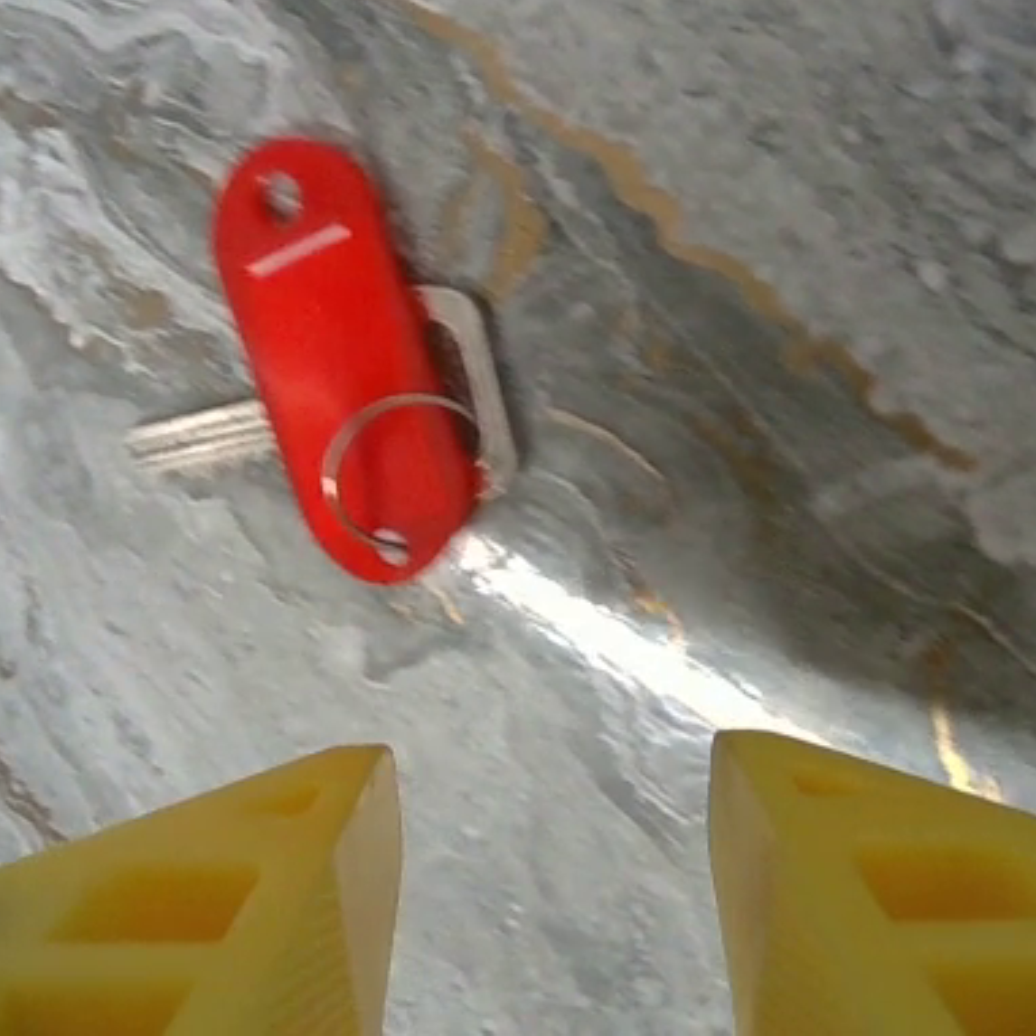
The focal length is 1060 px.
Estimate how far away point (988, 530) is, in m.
0.097
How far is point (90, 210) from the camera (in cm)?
12.7
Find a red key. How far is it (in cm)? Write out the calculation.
Position in the image: (324, 302)
Edge pixels: (267, 146), (421, 569)
Size in pixels = √((421 − 267)² + (569 − 146)²) = 450 px
Actual size ≈ 4.8 cm
Depth = focal length × actual size ÷ size in pixels = 1060 × 4.8 ÷ 450 = 11.3 cm
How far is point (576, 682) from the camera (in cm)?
11.7
